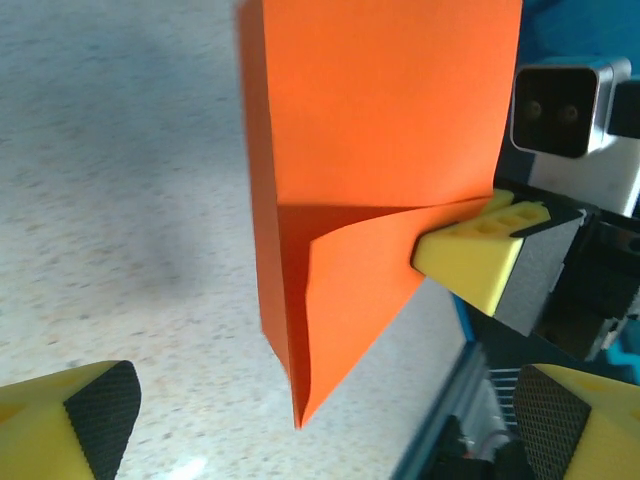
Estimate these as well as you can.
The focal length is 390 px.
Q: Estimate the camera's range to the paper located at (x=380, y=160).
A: The camera is 5.5 in from the paper located at (x=380, y=160).
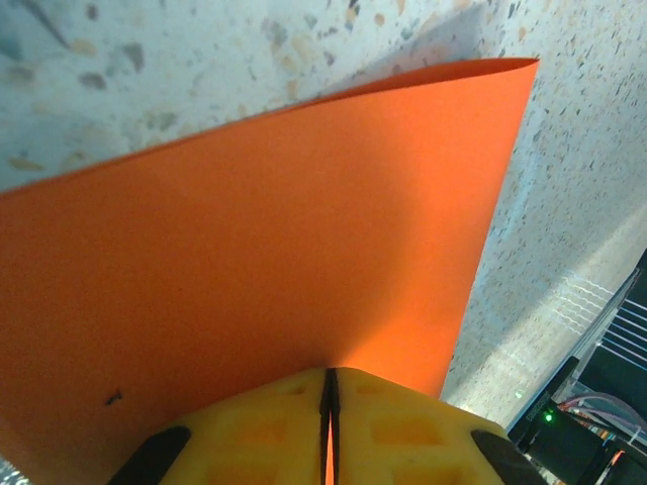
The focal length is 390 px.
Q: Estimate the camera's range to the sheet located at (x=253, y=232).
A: The camera is 2.2 in from the sheet located at (x=253, y=232).
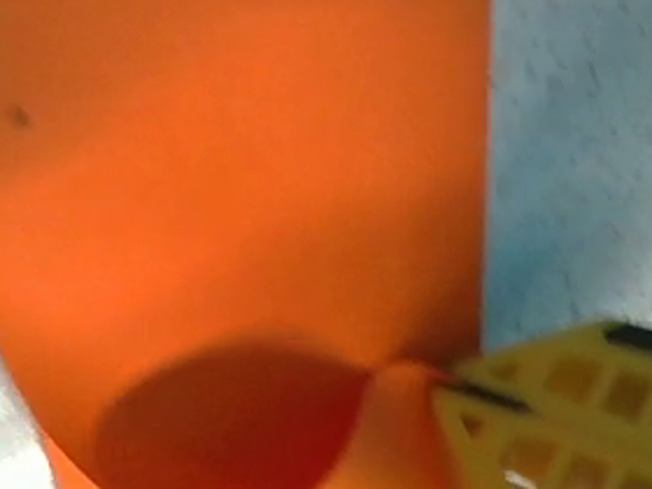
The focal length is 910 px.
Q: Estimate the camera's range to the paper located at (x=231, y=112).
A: The camera is 5.7 in from the paper located at (x=231, y=112).
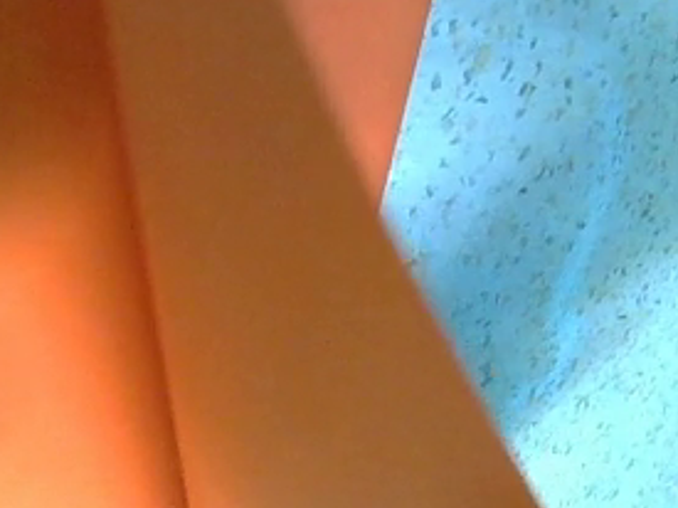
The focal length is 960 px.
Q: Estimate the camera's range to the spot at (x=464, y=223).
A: The camera is 6.7 in from the spot at (x=464, y=223).
